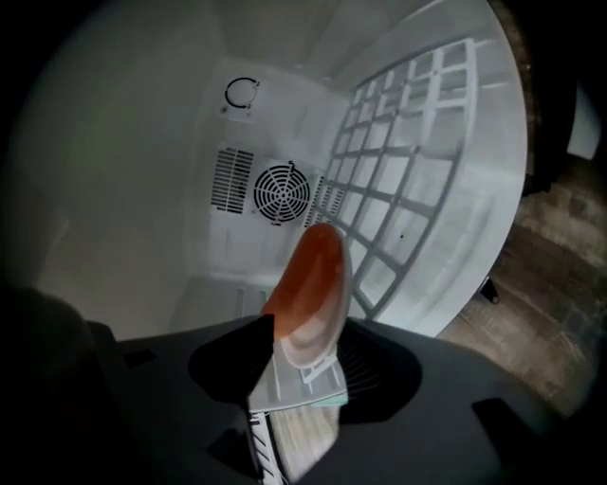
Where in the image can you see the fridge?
(141,189)

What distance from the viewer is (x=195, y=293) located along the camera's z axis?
0.616ft

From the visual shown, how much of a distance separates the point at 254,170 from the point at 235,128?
0.06 m

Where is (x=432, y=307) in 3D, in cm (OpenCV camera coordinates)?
(21.7, 10.8, 18.3)

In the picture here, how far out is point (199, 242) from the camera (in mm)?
194

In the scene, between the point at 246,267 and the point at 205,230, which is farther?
the point at 246,267

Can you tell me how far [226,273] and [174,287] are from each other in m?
0.09

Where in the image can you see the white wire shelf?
[407,180]

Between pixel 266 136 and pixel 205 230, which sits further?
pixel 205 230

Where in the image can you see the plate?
(318, 351)

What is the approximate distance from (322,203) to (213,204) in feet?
0.51

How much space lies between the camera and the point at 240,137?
5.87 inches

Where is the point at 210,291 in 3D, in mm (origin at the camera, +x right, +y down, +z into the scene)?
(-152, 77, 202)

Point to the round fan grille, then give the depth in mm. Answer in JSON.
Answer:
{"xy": [281, 193], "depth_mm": 190}

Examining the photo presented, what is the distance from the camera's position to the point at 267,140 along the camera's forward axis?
0.16 m

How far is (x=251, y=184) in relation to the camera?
17.8 cm

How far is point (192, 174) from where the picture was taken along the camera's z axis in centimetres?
15.2

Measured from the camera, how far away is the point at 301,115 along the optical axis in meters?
0.15

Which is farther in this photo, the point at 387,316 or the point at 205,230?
the point at 387,316

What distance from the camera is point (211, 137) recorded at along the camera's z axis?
0.14 m

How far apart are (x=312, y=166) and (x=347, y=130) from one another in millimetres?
77
